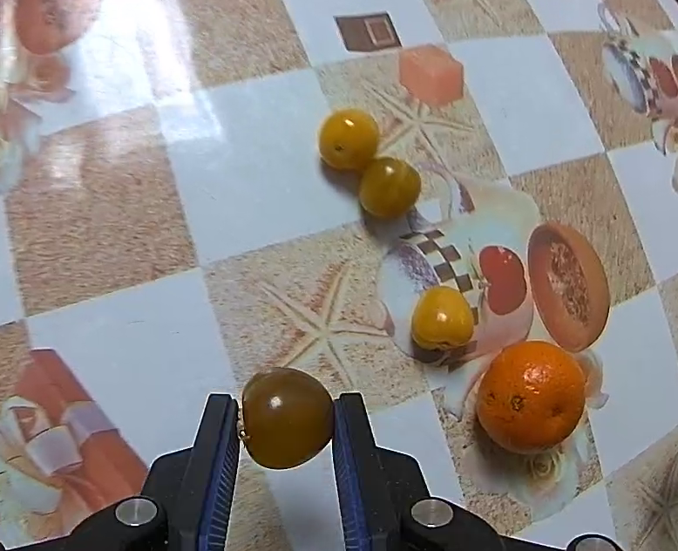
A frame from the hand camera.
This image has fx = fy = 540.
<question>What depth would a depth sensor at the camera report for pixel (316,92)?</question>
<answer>20 centimeters.</answer>
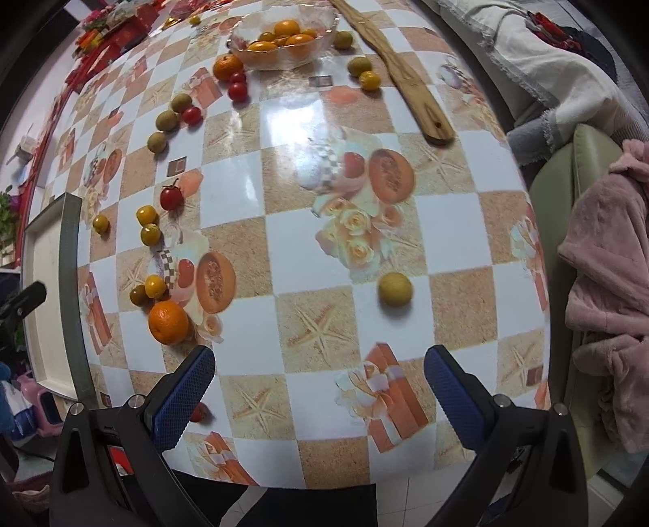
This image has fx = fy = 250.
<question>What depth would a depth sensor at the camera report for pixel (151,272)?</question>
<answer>21 centimeters.</answer>
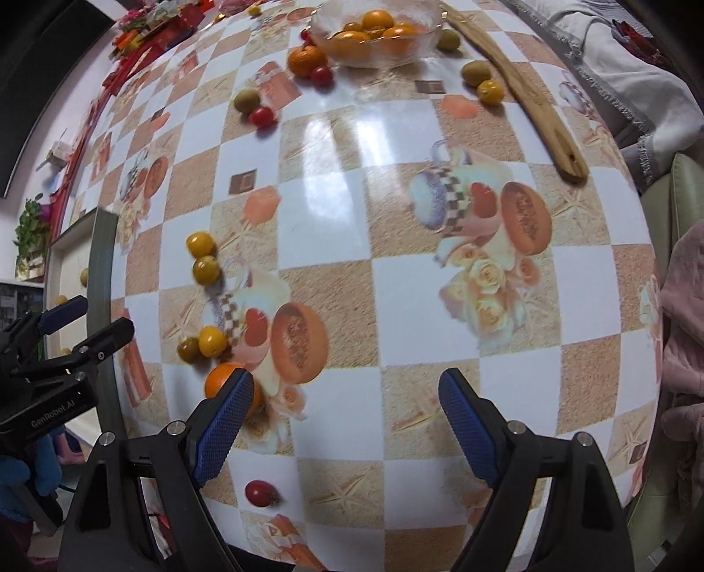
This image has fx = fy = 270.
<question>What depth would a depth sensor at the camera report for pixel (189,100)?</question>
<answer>22 centimeters.</answer>
